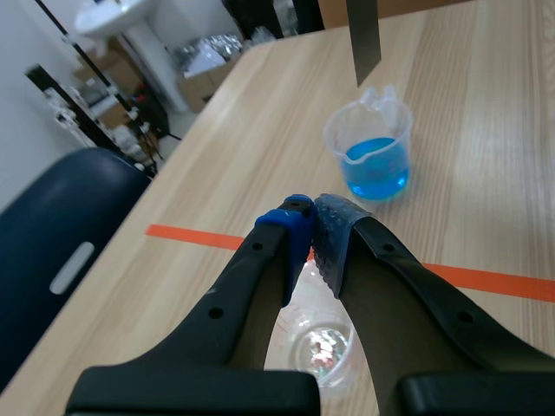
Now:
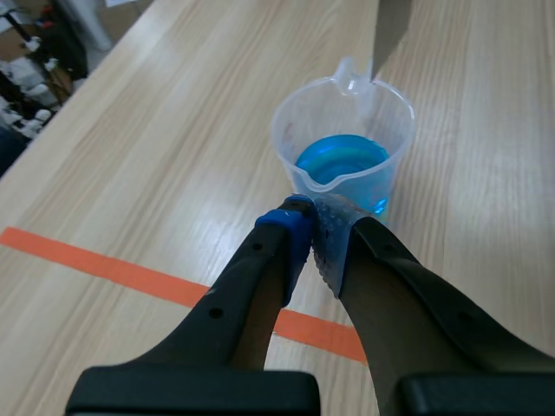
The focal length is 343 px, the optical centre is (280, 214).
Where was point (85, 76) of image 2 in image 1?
[169, 133]
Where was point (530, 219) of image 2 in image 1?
[513, 179]
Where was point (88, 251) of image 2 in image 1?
[206, 232]
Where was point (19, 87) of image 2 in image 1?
[119, 148]
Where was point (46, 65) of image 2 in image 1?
[141, 128]
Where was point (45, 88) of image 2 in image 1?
[138, 148]
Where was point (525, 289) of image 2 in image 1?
[507, 223]
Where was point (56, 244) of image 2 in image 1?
[185, 230]
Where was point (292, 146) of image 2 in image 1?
[338, 147]
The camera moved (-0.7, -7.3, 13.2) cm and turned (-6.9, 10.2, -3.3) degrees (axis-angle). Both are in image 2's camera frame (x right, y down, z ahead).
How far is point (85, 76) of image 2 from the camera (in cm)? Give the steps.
Match in image 1: (169, 133)
Lens distortion: small
With the camera's turn undone = (169, 133) rotated by (6.9, -10.2, 3.3) degrees = (97, 70)
Parallax in x = 97 - 85 = 12 px
Pixels from centre = 97 - 280 = -183 px
Depth = (focal length * move right - pixels from centre * move ahead) / parallax = (343 * (-0.7) - (-183) * 13.2) / 12 = (-240.1 - (-2415.6)) / 12 = 2175.5 / 12 = 181.3 cm
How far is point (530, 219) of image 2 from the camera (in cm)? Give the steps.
Match in image 1: (513, 179)
Lens distortion: small
With the camera's turn undone = (513, 179) rotated by (6.9, -10.2, 3.3) degrees = (438, 153)
Parallax in x = 438 - 530 = -92 px
Pixels from centre = 438 - 280 = 158 px
Depth = (focal length * move right - pixels from centre * move ahead) / parallax = (343 * (-0.7) - 158 * 13.2) / (-92) = (-240.1 - 2085.6) / (-92) = -2325.7 / (-92) = 25.3 cm
